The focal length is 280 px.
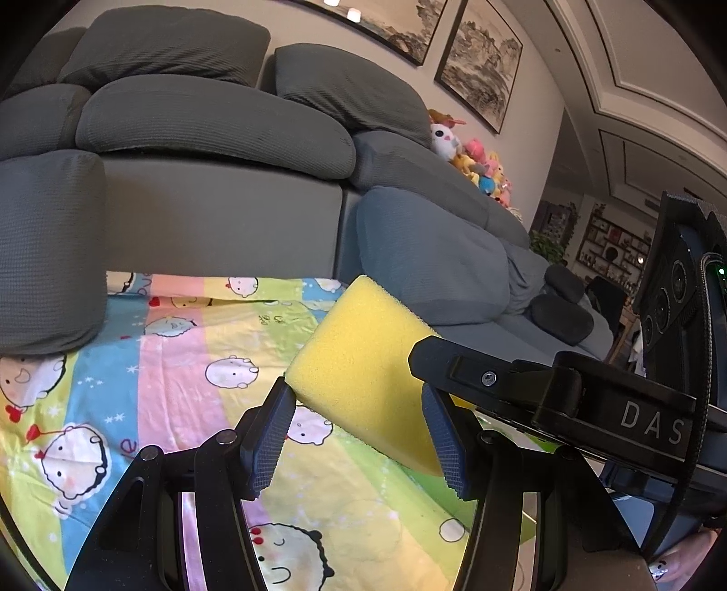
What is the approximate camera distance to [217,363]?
15.23 inches

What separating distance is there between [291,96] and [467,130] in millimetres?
970

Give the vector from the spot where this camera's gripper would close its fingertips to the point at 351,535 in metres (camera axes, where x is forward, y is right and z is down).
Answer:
(0.077, -0.009, 0.183)

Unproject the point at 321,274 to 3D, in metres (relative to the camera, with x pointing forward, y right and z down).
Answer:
(0.745, -0.107, -0.097)

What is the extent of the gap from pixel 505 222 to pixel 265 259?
1.194 m

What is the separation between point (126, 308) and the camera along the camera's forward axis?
1.419 ft

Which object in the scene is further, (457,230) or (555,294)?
(555,294)

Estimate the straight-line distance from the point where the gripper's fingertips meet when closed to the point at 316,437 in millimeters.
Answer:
230

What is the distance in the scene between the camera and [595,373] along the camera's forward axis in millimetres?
45

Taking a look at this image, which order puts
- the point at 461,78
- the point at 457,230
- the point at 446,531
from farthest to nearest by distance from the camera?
1. the point at 461,78
2. the point at 457,230
3. the point at 446,531

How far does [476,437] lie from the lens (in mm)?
75

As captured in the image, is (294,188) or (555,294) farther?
(555,294)

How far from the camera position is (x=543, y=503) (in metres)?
0.053

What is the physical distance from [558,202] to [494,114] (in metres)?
3.671

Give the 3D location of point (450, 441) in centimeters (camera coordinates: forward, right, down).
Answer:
(7.8, 2.8, 4.1)

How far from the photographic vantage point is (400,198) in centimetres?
66.7

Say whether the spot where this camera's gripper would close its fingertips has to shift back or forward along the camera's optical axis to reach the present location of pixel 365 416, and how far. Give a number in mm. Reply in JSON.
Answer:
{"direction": "back", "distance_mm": 20}

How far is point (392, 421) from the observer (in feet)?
0.371

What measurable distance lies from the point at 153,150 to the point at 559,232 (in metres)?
4.924

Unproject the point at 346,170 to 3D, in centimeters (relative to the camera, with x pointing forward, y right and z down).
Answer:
(66.1, -3.8, -36.2)

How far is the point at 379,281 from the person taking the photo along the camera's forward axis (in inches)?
26.31

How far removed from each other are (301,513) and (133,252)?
1.867ft

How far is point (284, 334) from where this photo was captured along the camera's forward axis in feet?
1.691

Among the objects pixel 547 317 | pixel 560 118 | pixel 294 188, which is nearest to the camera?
pixel 294 188

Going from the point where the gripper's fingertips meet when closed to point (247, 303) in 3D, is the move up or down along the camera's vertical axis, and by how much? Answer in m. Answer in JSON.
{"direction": "up", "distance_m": 0.050}

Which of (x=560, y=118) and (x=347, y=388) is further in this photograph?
(x=560, y=118)

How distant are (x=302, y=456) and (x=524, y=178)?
2.081 meters
